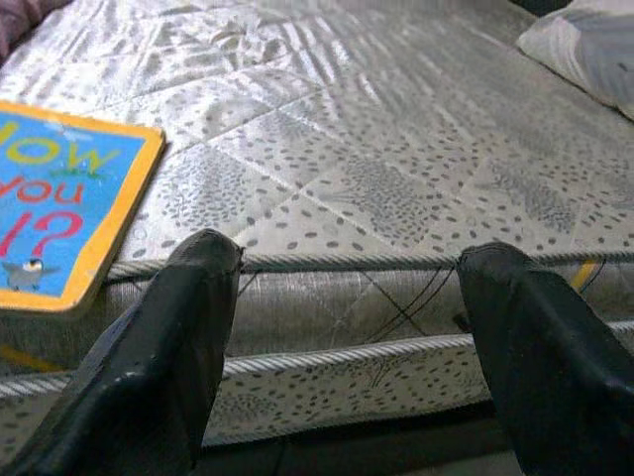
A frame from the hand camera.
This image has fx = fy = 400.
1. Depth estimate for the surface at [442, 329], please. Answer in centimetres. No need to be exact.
31
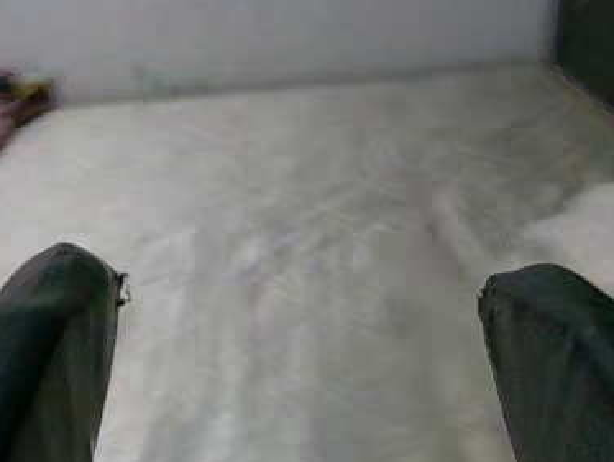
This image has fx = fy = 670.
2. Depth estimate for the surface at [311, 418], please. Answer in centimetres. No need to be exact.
60
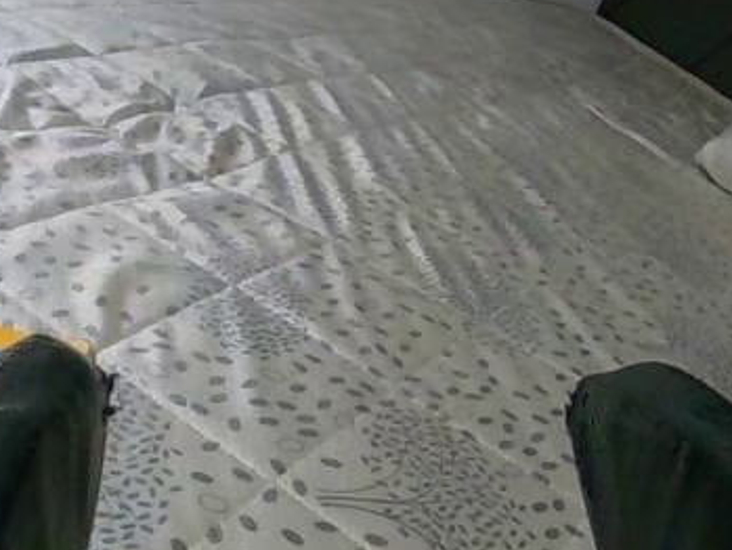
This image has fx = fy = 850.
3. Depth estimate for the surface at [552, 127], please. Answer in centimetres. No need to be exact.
91
